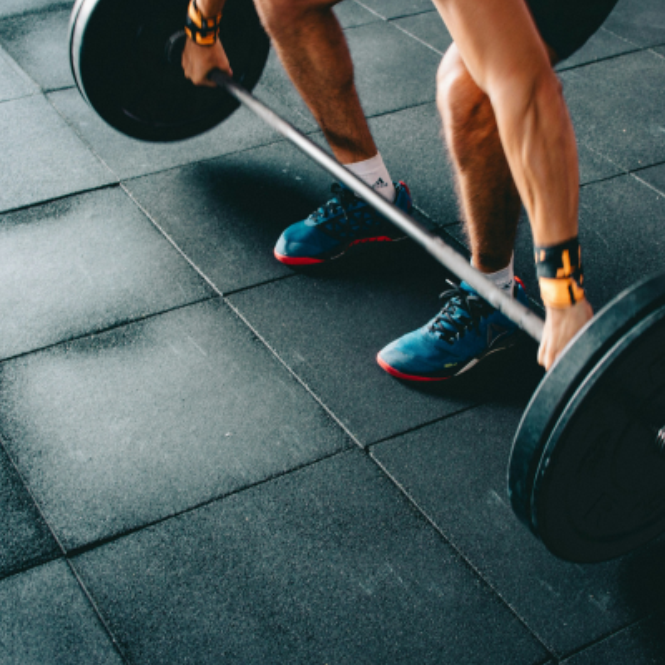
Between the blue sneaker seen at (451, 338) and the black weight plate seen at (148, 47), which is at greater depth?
the black weight plate
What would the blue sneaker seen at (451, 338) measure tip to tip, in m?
My estimate is 0.28 m.
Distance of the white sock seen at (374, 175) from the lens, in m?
I'd say 2.46 m.
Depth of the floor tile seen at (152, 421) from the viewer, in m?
Close to 2.18 m.
